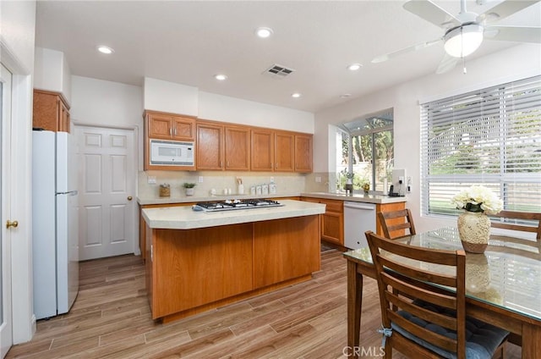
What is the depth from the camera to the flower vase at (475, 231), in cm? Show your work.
Edge pixels: (473, 212), (473, 253)
True size parallel to the image plane ≈ 24.3 cm
Size in the image = 253 - 212 = 41 px
Focal length ≈ 240 px
Distance from the camera = focal length * true size / size in the image = 240 * 24.3 / 41 = 142.2 cm
